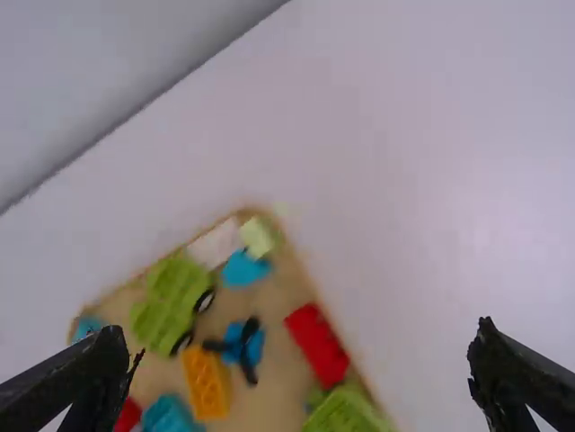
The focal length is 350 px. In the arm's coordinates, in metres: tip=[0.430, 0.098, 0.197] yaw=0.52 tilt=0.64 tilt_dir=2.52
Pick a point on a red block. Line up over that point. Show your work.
Red block: at (310, 330)
Going straight down, the gripper lands at: (372, 287)
Offset right in the picture ~ -0.049 m
Offset up in the picture ~ -0.033 m
Picture right, in the arm's axes = (cos(yaw), sin(yaw)) = (cos(0.52), sin(0.52)) = (0.868, 0.497)
Picture up, in the arm's axes = (-sin(yaw), cos(yaw)) = (-0.497, 0.868)
Move = offset right * picture right + offset up * picture up = -0.049 * (0.868, 0.497) + (-0.033) * (-0.497, 0.868) = (-0.026, -0.053) m
New position = tip + move = (0.430, 0.098) + (-0.026, -0.053) = (0.404, 0.045) m
Length of the move = sqrt((-0.026)**2 + (-0.053)**2) = 0.059 m
Lined up before moving (within 0.02 m)? 0.059 >= 0.02, so no
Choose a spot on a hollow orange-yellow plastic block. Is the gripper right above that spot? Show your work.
Hollow orange-yellow plastic block: at (207, 373)
Going straight down, the gripper lands at: (372, 287)
Offset right in the picture ~ -0.146 m
Offset up in the picture ~ -0.076 m
Picture right, in the arm's axes = (cos(yaw), sin(yaw)) = (cos(0.52), sin(0.52)) = (0.868, 0.497)
Picture up, in the arm's axes = (-sin(yaw), cos(yaw)) = (-0.497, 0.868)
Move = offset right * picture right + offset up * picture up = -0.146 * (0.868, 0.497) + (-0.076) * (-0.497, 0.868) = (-0.089, -0.139) m
New position = tip + move = (0.430, 0.098) + (-0.089, -0.139) = (0.341, -0.041) m
Length of the move = sqrt((-0.089)**2 + (-0.139)**2) = 0.165 m
Lined up (within 0.02 m)? 0.165 >= 0.02, so no
